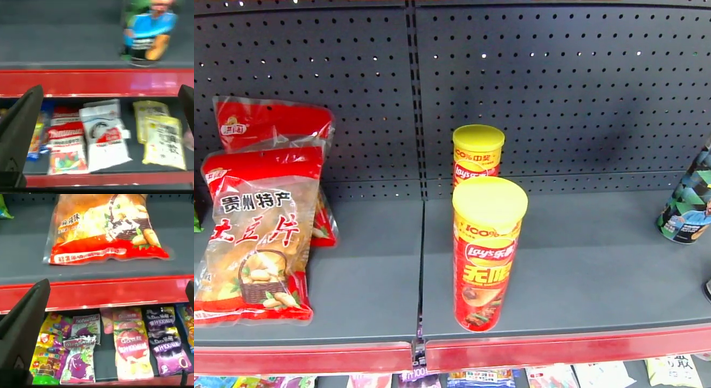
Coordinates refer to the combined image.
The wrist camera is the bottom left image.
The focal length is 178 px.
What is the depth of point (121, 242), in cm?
25.4
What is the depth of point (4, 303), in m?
0.243
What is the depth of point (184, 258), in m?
0.269
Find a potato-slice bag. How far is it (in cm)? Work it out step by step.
Position in the image: (106, 226)
Edge pixels: (49, 229), (153, 229)
Size in pixels = 153 - 49 = 104 px
True size ~ 15.7 cm
Distance from the camera = focal length * true size / size in pixels = 178 * 15.7 / 104 = 26.9 cm
